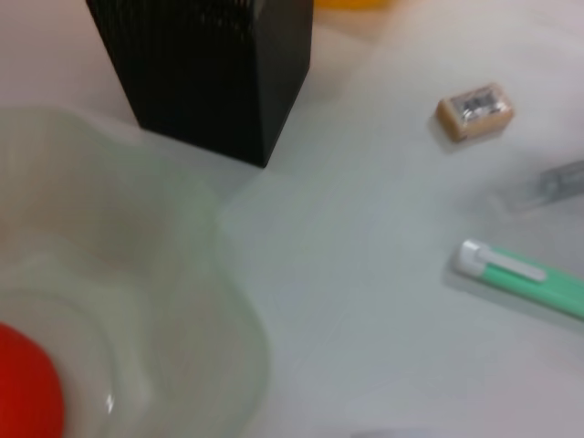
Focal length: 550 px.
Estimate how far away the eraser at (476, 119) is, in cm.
28.8
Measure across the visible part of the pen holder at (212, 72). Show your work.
Actual span ≈ 9.2 cm
Opposite edges: (121, 83), (302, 83)
Span in the image = 302 - 121 = 181 px
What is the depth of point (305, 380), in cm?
24.3
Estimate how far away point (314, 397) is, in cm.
24.0
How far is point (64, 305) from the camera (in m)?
0.255
